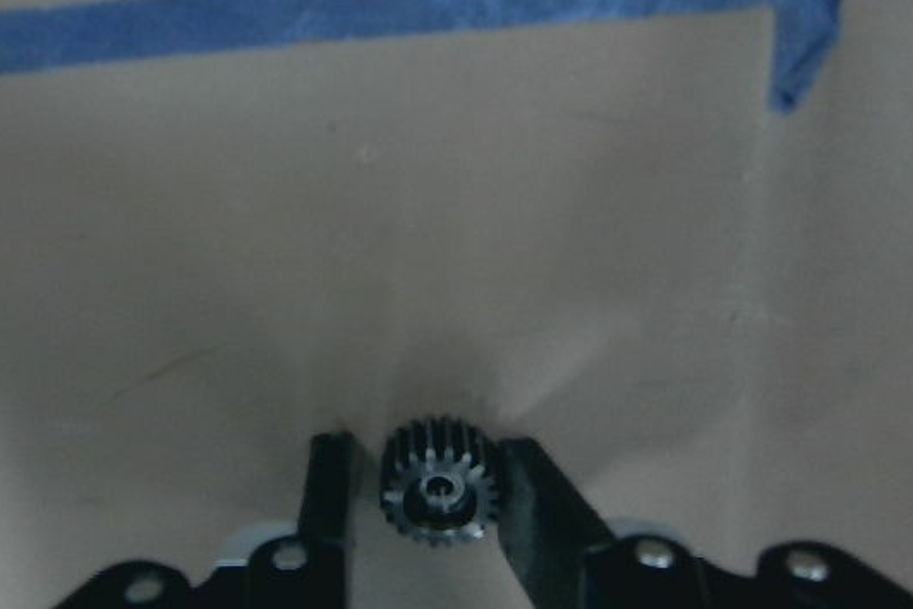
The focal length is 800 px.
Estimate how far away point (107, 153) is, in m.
0.14
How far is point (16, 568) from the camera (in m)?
0.17
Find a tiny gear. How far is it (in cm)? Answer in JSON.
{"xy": [438, 488], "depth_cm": 14.4}
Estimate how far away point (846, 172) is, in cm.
13.1
